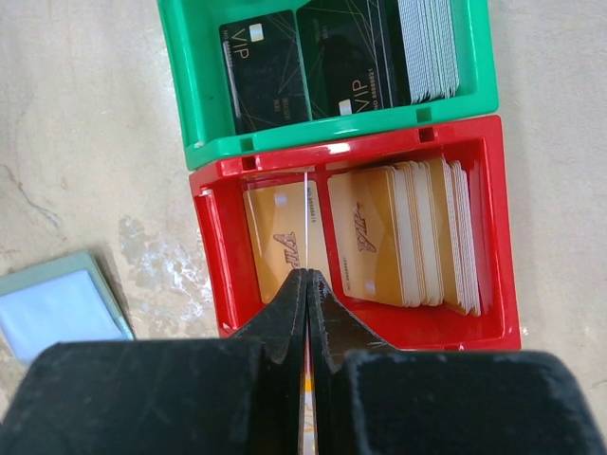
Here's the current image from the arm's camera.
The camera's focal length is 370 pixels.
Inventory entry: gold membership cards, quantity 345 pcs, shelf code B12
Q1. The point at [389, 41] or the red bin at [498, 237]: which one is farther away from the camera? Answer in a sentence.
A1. The point at [389, 41] is farther.

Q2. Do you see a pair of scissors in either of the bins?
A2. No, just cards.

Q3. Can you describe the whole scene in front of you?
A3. A green bin holding black cards marked VIP sits against a red bin holding gold-coloured cards, both on a worn, pale surface. A dark gripper reaches in from the bottom edge, over the red bin. At the left edge there is a pale blue and grey-green rectangular object, only partly in view.

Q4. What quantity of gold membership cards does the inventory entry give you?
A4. 345 pcs

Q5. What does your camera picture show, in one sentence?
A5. It shows a dark gripper over a red bin of gold-coloured cards, with a green bin of black cards next to it.

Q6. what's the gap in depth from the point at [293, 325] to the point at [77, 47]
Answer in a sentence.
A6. The point at [77, 47] sits 18.8cm further back.

